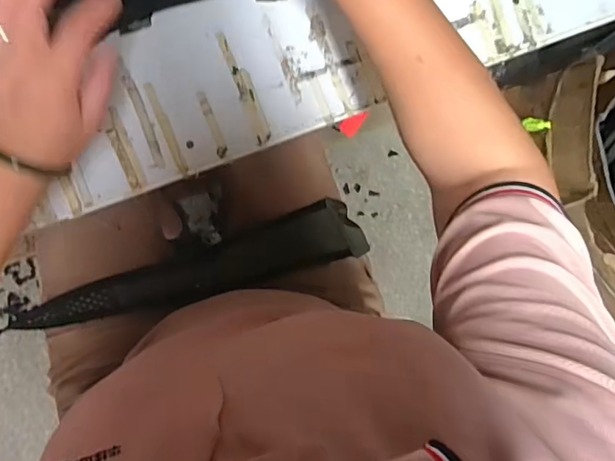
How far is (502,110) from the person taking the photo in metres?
0.37

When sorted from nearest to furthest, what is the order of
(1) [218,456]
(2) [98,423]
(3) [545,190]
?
(1) [218,456] < (2) [98,423] < (3) [545,190]

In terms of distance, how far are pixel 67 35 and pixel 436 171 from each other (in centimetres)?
28.4

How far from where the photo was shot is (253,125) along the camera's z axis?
0.53 meters

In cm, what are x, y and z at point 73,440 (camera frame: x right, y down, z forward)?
(-14.6, 13.1, 30.6)

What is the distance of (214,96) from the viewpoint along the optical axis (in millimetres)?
520

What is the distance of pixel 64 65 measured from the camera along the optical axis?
1.063ft

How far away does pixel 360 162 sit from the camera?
1.30 m

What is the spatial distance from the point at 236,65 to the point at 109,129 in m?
0.15

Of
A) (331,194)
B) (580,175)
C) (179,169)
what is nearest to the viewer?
(179,169)

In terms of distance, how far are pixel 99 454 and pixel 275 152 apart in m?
0.40

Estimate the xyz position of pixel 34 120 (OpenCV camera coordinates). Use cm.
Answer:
(-18.2, -7.4, 32.4)

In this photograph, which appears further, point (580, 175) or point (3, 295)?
point (3, 295)

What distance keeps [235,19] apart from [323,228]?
253 mm

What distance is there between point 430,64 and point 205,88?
24.5 cm

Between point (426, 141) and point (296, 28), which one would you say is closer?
point (426, 141)

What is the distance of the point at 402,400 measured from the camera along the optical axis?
0.919 feet

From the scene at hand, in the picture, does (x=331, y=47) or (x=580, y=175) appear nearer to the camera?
(x=331, y=47)

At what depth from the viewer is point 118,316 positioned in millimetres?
557

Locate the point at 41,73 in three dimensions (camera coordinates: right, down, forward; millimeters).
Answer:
(-174, -102, 318)

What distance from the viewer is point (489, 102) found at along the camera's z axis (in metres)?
0.37

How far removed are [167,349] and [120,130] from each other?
0.24 m

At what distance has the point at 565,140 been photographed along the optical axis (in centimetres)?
82.4
